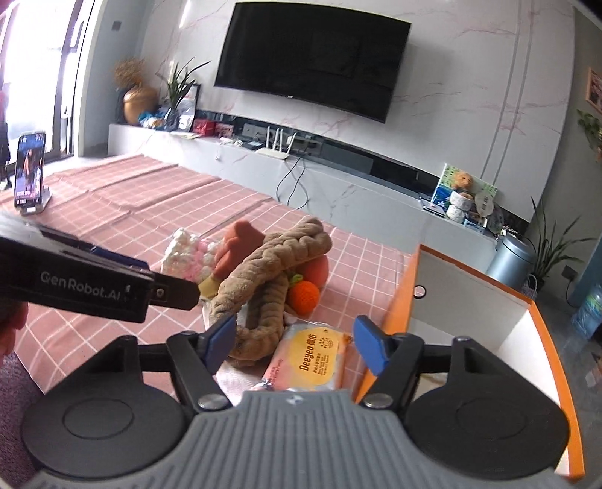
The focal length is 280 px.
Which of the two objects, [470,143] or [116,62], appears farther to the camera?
[116,62]

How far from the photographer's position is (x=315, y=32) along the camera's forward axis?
1348 millimetres

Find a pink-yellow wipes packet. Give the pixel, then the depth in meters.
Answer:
(312, 357), 0.262 meters

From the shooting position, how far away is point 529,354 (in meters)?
0.261

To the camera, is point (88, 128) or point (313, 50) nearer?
point (313, 50)

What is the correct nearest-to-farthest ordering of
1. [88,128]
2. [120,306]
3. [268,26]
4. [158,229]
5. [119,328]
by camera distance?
[120,306], [119,328], [158,229], [268,26], [88,128]

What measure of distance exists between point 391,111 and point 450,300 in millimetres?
1538

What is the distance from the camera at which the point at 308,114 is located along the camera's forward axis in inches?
66.93

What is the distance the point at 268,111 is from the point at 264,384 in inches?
75.12

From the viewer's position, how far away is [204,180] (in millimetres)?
724

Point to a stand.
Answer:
[45, 199]

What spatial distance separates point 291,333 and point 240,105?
1.966 m

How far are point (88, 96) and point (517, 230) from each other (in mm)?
3628

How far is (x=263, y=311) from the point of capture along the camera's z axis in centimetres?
29.8

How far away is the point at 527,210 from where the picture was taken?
1418 mm

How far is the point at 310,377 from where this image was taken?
0.243m

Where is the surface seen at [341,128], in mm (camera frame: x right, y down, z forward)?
(279, -806, 1674)

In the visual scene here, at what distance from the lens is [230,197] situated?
2.197ft

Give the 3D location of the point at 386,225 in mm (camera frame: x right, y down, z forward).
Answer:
(515, -168, 1577)
